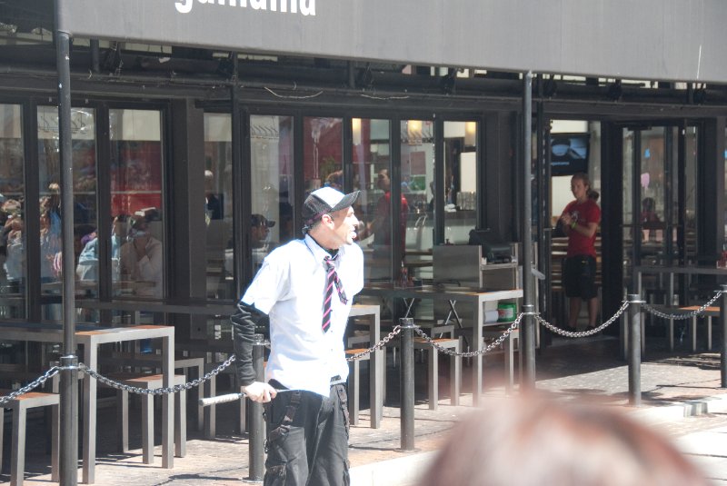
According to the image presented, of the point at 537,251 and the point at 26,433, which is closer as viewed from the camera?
the point at 26,433

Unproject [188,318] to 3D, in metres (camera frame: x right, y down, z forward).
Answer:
(-1.67, 0.72, 11.20)

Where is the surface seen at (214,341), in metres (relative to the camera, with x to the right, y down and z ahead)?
(-1.26, 0.83, 9.98)

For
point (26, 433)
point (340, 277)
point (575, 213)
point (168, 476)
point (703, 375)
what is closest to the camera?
point (340, 277)

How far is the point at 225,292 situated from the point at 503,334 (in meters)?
2.89

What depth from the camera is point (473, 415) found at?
4.39ft

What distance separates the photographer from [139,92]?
10.5m

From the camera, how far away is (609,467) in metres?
1.21

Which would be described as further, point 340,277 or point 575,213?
point 575,213

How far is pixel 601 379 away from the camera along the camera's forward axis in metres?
12.5

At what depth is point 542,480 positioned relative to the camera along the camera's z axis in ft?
3.98

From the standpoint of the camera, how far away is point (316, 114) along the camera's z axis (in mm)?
12438

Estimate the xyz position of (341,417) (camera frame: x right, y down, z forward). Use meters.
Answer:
(-0.12, 0.93, 6.29)

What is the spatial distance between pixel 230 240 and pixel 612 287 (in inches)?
247

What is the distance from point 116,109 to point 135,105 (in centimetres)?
19

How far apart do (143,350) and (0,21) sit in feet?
11.8

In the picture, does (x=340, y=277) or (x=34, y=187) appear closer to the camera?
(x=340, y=277)

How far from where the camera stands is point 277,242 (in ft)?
40.2

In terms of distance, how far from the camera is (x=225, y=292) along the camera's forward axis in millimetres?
11688

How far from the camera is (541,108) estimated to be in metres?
13.8

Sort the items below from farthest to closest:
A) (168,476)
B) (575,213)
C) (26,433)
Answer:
1. (575,213)
2. (26,433)
3. (168,476)

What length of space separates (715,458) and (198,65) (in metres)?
5.28

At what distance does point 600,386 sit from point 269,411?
656cm
